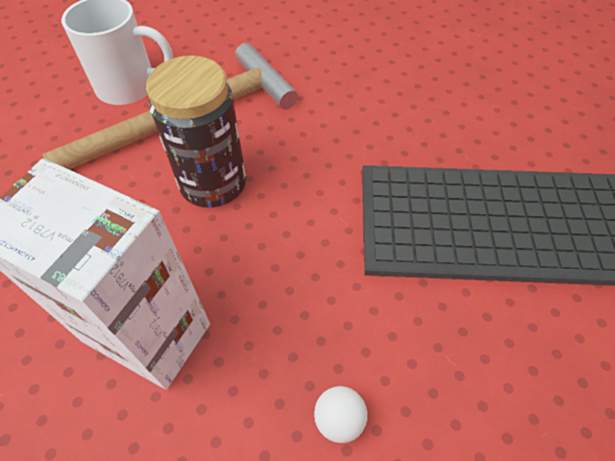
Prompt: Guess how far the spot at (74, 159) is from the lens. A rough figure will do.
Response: Looks like 50 centimeters.

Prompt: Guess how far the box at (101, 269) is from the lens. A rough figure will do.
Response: Looks like 25 centimeters.

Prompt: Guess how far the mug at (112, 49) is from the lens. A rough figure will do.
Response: Looks like 51 centimeters.

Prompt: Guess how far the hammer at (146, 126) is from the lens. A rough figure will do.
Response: Looks like 52 centimeters.

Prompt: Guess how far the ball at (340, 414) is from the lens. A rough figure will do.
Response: Looks like 33 centimeters.

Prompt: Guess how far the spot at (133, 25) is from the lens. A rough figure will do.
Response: Looks like 52 centimeters.

